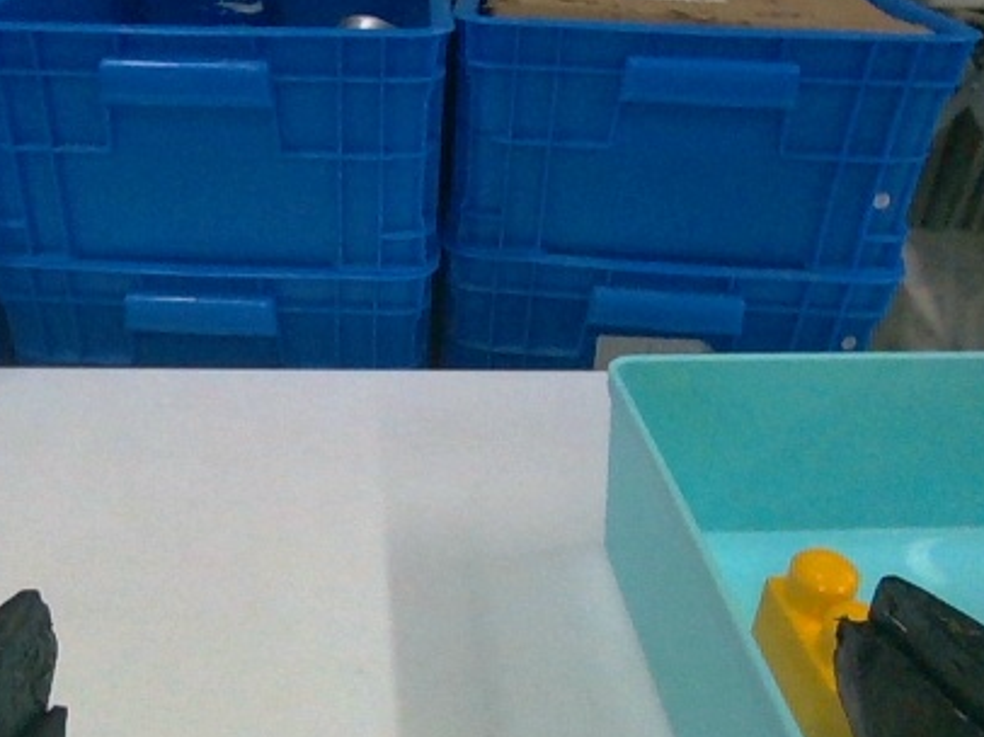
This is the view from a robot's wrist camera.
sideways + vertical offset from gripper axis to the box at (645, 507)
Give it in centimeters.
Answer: Move 10.4 centimetres right and 17.9 centimetres down.
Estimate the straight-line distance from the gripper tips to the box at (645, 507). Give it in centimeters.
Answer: About 32.3 centimetres from the box at (645, 507).
